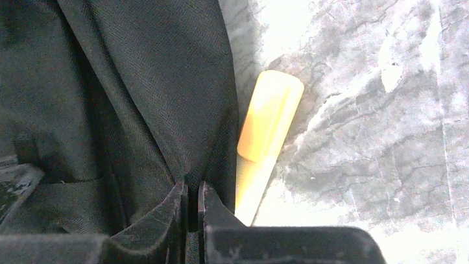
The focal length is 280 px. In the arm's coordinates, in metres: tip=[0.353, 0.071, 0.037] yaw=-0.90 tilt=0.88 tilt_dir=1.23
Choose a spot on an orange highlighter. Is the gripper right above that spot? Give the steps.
Orange highlighter: pixel (279, 87)
Spot straight below the gripper: (227, 177)
Error right in the picture ≈ 0.037 m
Error up in the picture ≈ 0.053 m
Picture right, in the arm's axes = (cos(yaw), sin(yaw)) = (cos(-0.90), sin(-0.90)) = (0.622, -0.783)
Picture up, in the arm's axes = (-sin(yaw), cos(yaw)) = (0.783, 0.622)
Move = error right × picture right + error up × picture up = 0.037 × (0.622, -0.783) + 0.053 × (0.783, 0.622) = (0.065, 0.004) m
Goal = tip + move = (0.353, 0.071) + (0.065, 0.004) = (0.418, 0.075) m
Length of the move = √(0.065² + 0.004²) = 0.065 m
Lined up (within 0.02 m)? 0.065 ≥ 0.02, so no
